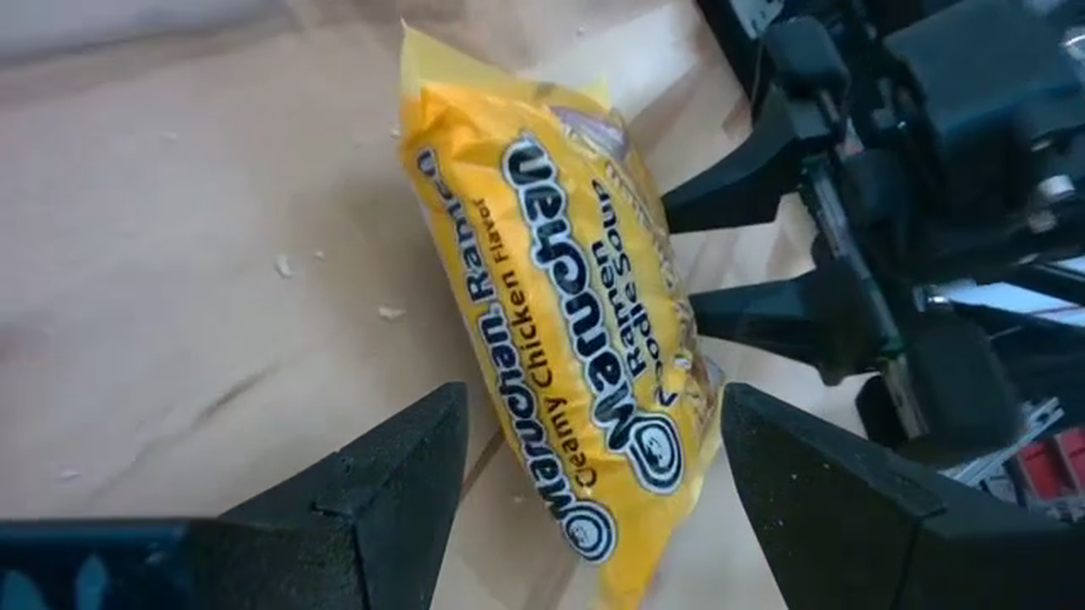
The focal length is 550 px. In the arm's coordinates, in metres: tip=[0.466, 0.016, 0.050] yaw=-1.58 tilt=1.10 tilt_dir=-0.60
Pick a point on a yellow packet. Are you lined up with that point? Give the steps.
Yellow packet: at (521, 161)
Where the gripper would land if it went straight down: (439, 450)
Error right in the picture ≈ -0.016 m (as if seen from straight overhead; perspective puts the point's pixel right of the landing spot)
Error up in the picture ≈ 0.059 m
Picture right, in the arm's axes = (cos(yaw), sin(yaw)) = (cos(-1.58), sin(-1.58)) = (-0.009, -1.000)
Picture up, in the arm's axes = (-sin(yaw), cos(yaw)) = (1.000, -0.009)
Move = error right × picture right + error up × picture up = -0.016 × (-0.009, -1.000) + 0.059 × (1.000, -0.009) = (0.059, 0.015) m
New position = tip + move = (0.466, 0.016) + (0.059, 0.015) = (0.525, 0.031) m
Distance to move = √(0.059² + 0.015²) = 0.061 m
Lined up (within 0.02 m)? 0.061 ≥ 0.02, so no
